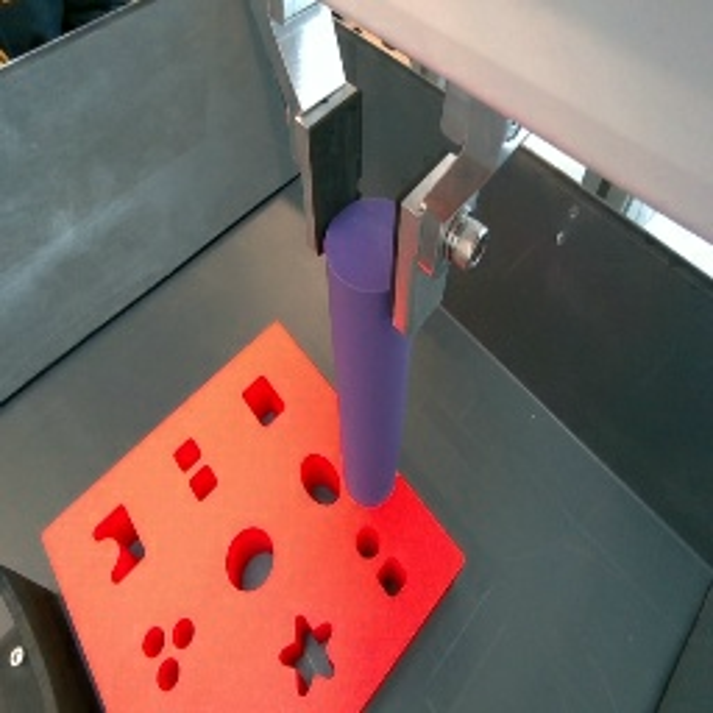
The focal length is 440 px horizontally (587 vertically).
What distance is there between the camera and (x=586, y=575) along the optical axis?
13.88 inches

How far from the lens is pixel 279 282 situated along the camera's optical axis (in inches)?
19.32

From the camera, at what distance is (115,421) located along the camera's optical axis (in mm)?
420

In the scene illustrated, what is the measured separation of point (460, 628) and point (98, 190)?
476 millimetres

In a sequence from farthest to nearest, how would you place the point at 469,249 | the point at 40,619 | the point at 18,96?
1. the point at 18,96
2. the point at 40,619
3. the point at 469,249

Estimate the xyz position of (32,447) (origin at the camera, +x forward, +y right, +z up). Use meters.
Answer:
(0.410, -0.302, -0.065)

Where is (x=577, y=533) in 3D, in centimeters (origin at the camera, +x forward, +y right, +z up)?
(36.7, 19.5, -11.3)

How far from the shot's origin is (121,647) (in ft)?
0.958

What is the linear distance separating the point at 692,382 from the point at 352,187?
0.964ft

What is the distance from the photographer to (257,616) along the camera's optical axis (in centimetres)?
29.9

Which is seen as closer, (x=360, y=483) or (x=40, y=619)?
(x=360, y=483)

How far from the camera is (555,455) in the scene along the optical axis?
1.303ft

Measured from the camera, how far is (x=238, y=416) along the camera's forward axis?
0.365 metres

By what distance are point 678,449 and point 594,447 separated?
68mm

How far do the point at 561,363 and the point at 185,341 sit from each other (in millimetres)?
370

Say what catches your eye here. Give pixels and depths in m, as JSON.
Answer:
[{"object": "peg", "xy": [371, 391], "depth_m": 0.178}]

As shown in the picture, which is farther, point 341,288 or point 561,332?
point 561,332

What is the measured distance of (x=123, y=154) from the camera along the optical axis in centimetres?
47.1
